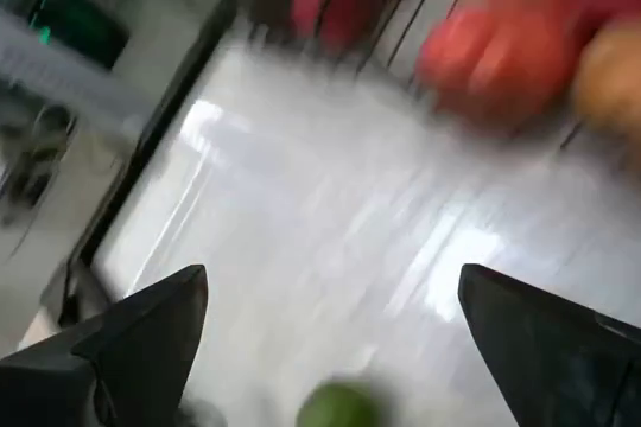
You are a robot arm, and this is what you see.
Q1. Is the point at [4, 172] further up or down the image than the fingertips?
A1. Up

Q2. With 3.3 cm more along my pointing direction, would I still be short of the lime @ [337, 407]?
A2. Yes

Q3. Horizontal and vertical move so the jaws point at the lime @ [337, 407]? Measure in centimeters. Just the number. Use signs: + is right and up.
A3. 1.2, -12.2

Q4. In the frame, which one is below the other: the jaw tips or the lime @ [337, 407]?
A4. The lime @ [337, 407]

